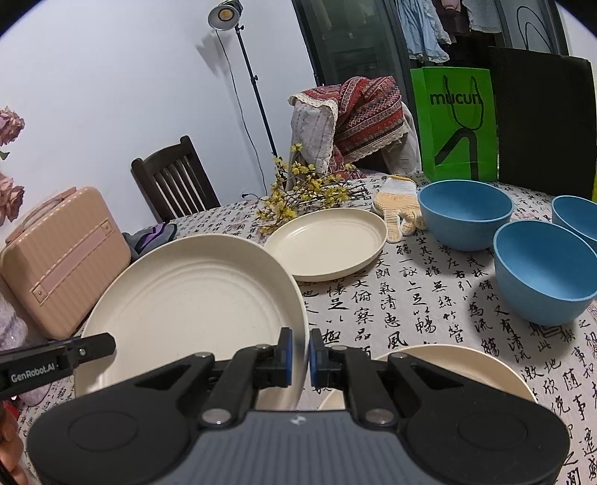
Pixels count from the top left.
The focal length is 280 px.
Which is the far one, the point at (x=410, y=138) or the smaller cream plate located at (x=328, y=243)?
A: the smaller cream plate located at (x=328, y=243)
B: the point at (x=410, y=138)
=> B
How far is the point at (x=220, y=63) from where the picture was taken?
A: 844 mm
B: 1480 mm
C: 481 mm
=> B
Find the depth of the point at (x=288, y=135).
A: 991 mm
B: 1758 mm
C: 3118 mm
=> B
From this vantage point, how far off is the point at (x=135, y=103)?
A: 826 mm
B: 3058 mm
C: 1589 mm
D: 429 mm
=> A
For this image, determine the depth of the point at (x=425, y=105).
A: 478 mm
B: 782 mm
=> A
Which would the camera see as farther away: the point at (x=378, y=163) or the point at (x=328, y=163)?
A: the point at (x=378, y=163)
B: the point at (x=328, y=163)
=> A
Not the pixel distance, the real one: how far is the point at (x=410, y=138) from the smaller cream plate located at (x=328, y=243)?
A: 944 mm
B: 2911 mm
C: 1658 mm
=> A
